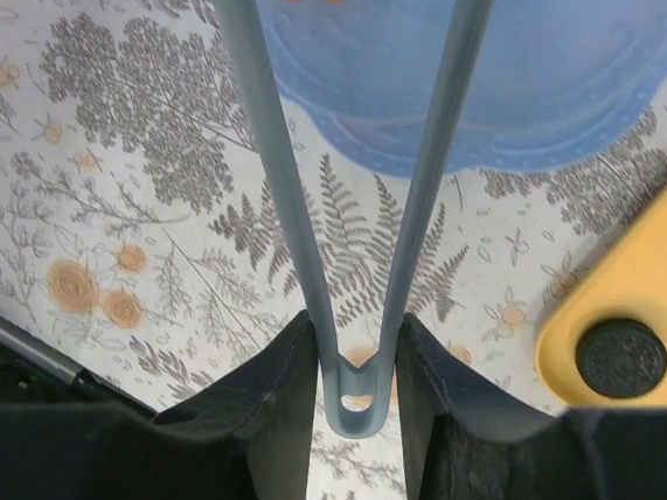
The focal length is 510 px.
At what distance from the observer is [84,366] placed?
1.240 ft

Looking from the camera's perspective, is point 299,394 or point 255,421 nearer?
point 255,421

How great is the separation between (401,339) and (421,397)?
37 millimetres

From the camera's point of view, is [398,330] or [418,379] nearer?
[418,379]

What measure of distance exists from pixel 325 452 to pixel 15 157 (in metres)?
0.29

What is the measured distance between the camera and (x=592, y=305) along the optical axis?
0.27 metres

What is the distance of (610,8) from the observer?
0.23 meters

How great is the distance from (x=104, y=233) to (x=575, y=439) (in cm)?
35.5

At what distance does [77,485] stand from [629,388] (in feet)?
0.99

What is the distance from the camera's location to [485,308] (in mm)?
291

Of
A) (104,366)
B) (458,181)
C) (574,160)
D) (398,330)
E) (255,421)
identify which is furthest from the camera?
(104,366)

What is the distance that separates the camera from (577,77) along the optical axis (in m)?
0.24

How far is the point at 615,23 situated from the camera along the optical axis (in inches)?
9.06

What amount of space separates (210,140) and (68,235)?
0.419 feet

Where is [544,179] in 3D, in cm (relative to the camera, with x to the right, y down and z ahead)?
(11.3, -3.8, 26.5)

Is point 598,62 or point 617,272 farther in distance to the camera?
point 617,272

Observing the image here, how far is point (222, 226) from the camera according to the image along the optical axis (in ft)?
1.05

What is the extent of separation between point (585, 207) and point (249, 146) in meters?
0.19

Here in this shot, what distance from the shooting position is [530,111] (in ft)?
0.81

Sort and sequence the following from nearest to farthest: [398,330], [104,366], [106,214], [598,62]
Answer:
[398,330] < [598,62] < [106,214] < [104,366]

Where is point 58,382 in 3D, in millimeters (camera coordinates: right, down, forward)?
(-204, 99, 383)

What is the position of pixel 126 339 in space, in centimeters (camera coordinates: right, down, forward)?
(-14.5, 6.3, 36.1)

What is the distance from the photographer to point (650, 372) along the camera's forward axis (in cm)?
26.2
